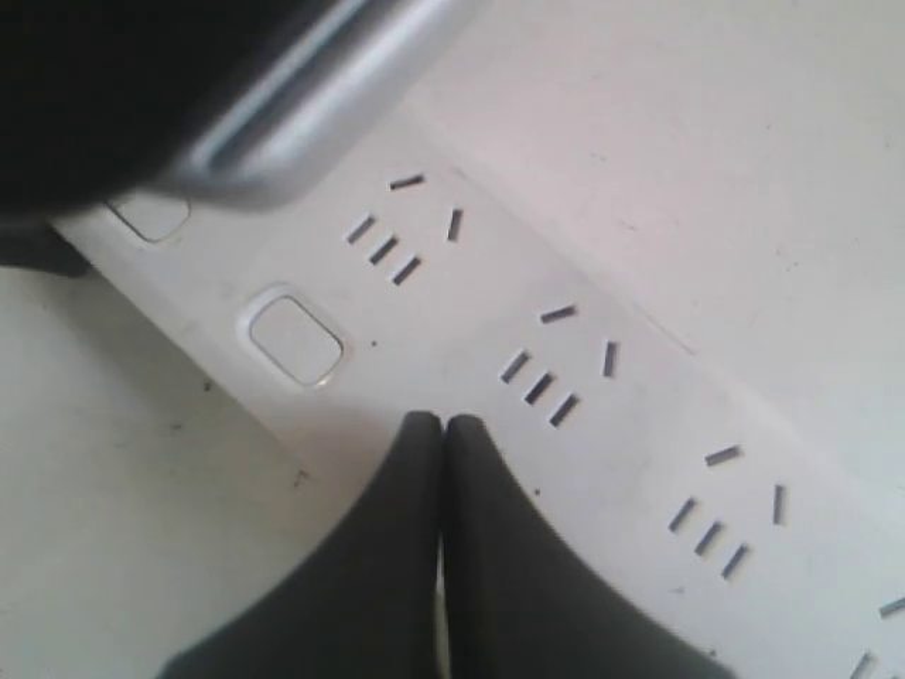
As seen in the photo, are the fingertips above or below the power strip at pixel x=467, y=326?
In the photo, the fingertips are below the power strip at pixel x=467, y=326.
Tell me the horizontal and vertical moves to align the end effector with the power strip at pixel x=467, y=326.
The offset is 0.4 cm right and 1.9 cm up.
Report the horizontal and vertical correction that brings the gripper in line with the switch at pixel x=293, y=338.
About 3.1 cm left and 1.8 cm up.
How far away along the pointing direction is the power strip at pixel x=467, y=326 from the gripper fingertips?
3.2 cm forward.
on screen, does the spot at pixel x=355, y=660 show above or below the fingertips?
The spot at pixel x=355, y=660 appears below the fingertips in the picture.
